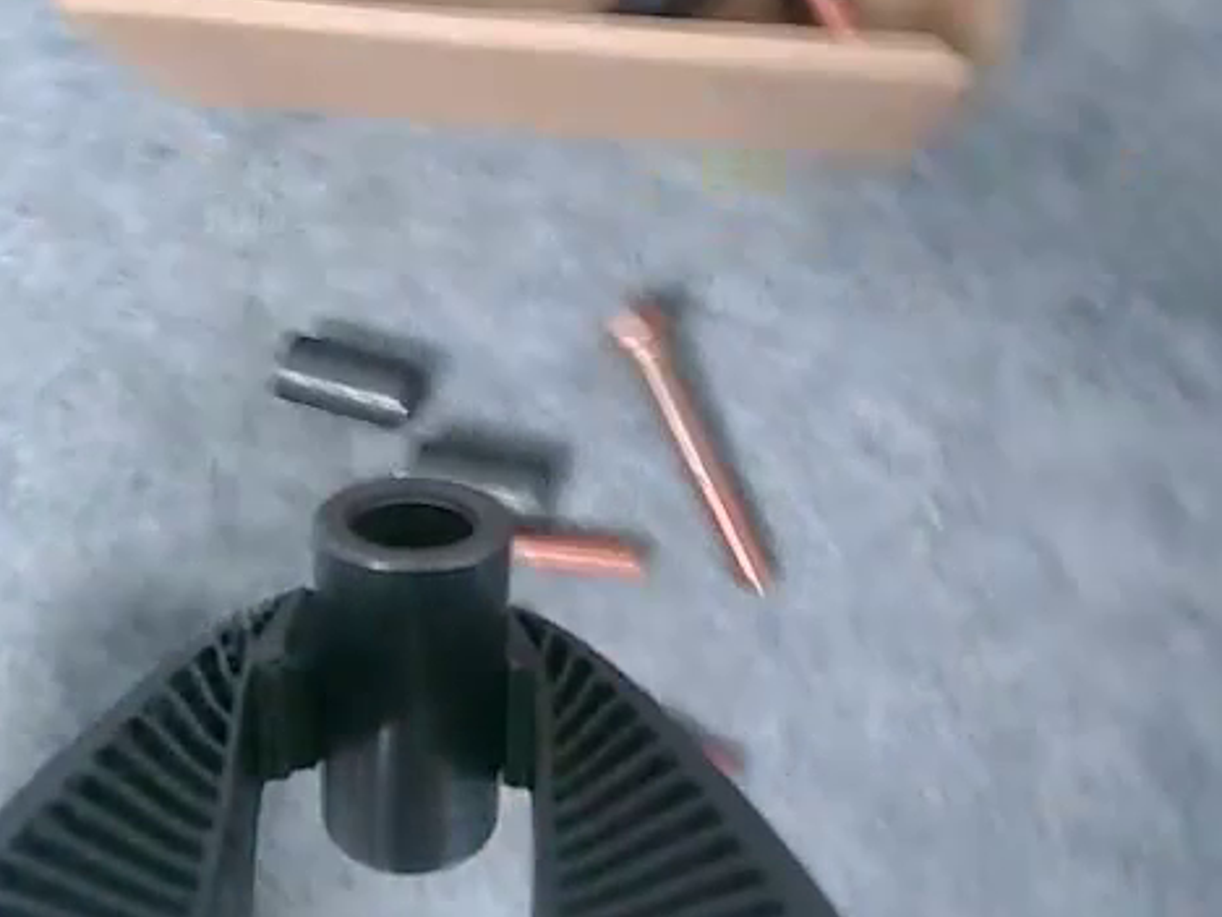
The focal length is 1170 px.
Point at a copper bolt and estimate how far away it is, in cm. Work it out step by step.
Pixel: (641, 325)
Edges: (630, 307), (771, 581)
Apparent span = √((771 - 630)² + (581 - 307)²) = 308 px
Physical span ≈ 7.4 cm
Distance from the camera = focal length × physical span / apparent span = 1170 × 7.4 / 308 = 28.1 cm
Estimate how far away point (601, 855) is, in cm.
9.3
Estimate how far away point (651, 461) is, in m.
0.29
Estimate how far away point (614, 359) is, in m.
0.29
